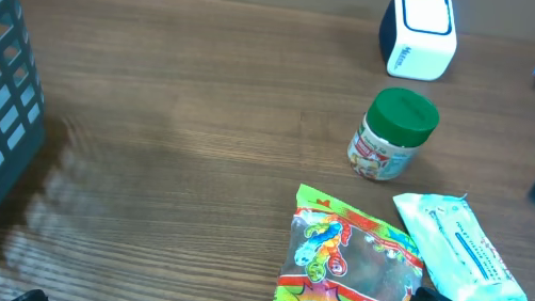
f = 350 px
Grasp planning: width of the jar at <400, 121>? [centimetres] About 6.4 centimetres
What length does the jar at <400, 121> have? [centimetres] About 10.1 centimetres
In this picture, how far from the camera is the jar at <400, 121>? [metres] About 0.337 metres
